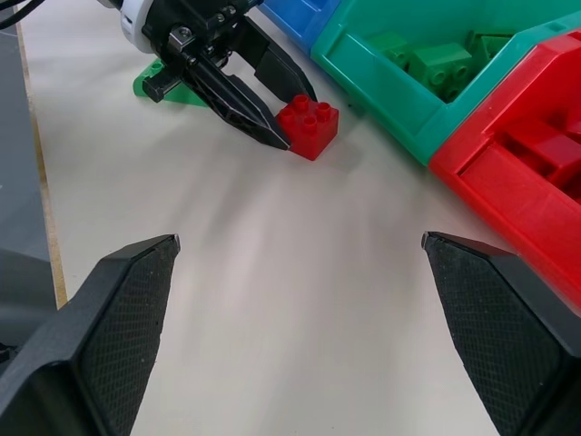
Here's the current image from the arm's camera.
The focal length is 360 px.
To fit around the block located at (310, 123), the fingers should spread 4 cm.
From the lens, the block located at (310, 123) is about 22 cm away.
